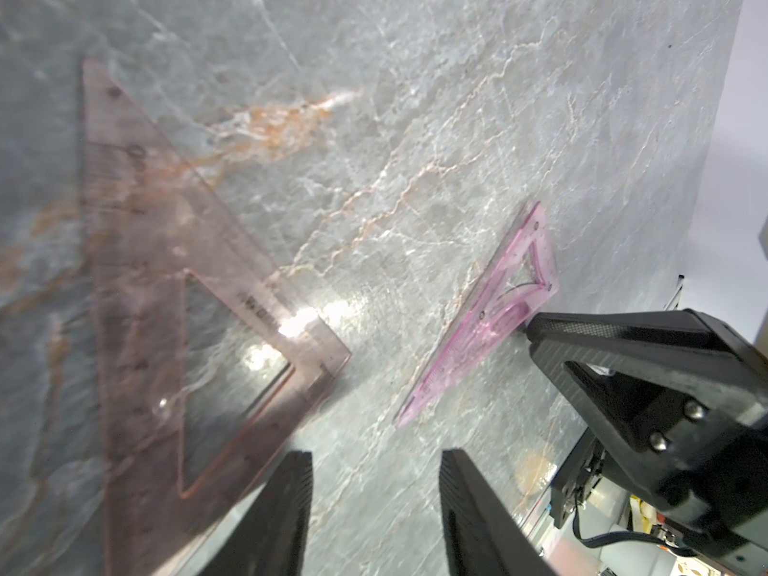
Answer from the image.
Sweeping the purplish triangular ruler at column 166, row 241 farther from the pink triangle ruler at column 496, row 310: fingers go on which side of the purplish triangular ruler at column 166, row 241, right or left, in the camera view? right
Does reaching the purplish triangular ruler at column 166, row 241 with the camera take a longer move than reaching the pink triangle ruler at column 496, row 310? no
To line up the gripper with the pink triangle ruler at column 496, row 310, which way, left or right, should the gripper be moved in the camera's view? right
